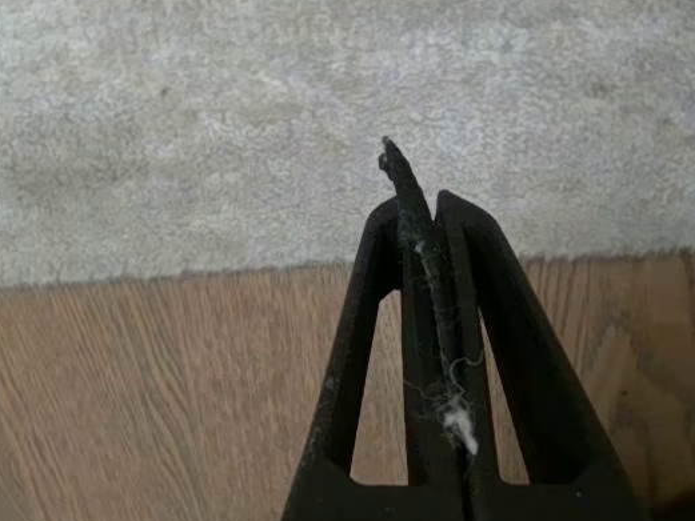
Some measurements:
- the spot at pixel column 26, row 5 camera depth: 44.6 centimeters
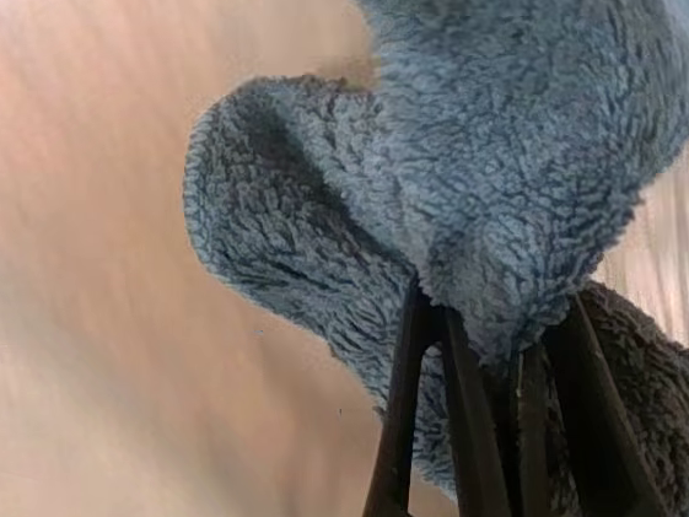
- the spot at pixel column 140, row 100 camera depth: 27.9 centimeters
